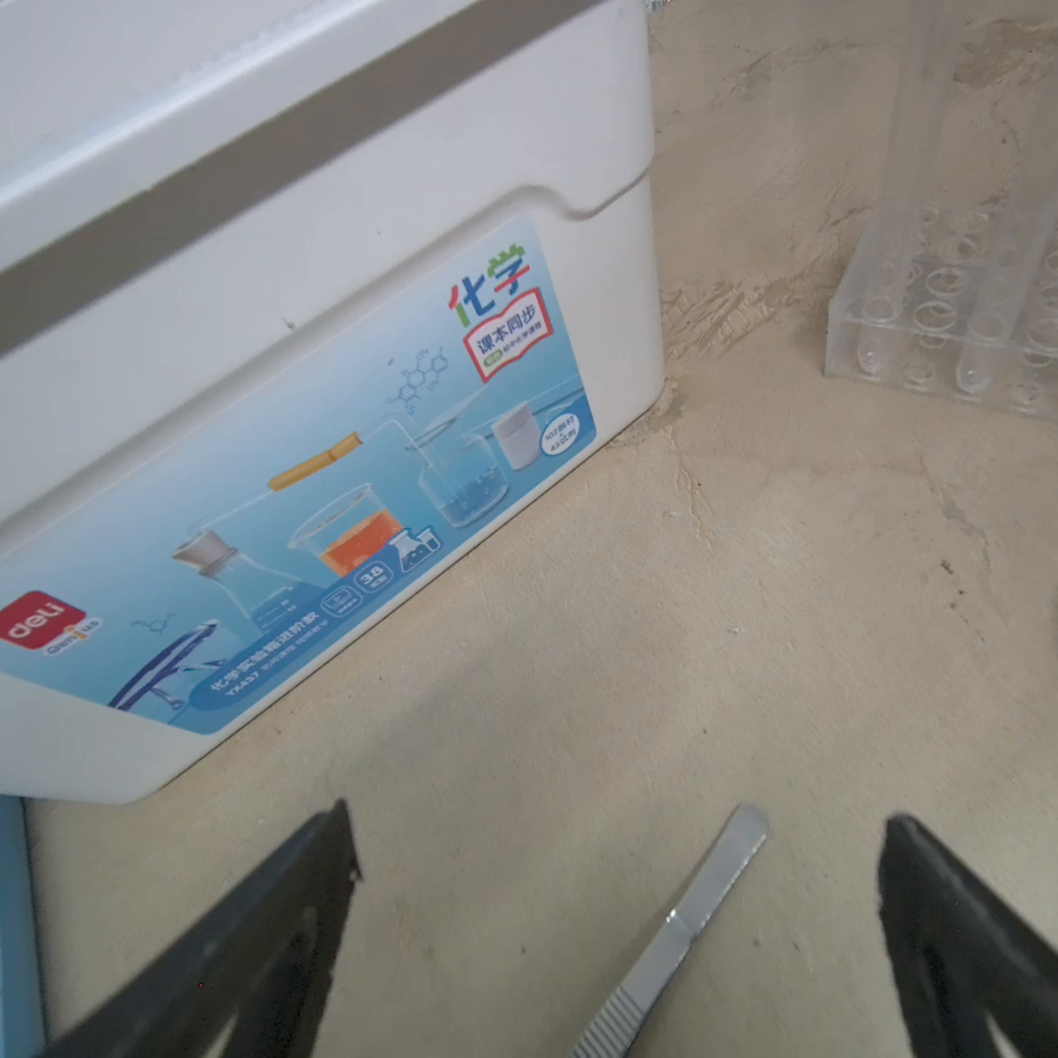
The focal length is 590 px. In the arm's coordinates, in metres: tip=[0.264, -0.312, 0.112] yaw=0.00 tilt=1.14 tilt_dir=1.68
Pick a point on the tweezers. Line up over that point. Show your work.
Tweezers: pixel (694, 902)
Spot straight below the gripper: (684, 916)
Gap right in the picture ~ 0.003 m
Gap up in the picture ~ 0.003 m
Picture right, in the arm's axes = (cos(yaw), sin(yaw)) = (cos(0.00), sin(0.00)) = (1.000, 0.000)
Picture up, in the arm's axes = (-sin(yaw), cos(yaw)) = (0.000, 1.000)
Move = gap right * picture right + gap up * picture up = 0.003 * (1.000, 0.000) + 0.003 * (0.000, 1.000) = (0.003, 0.003) m
New position = tip + move = (0.264, -0.312) + (0.003, 0.003) = (0.267, -0.309) m
Length of the move = sqrt(0.003**2 + 0.003**2) = 0.004 m
Lined up before the move (within 0.02 m)? 0.004 < 0.02, so yes
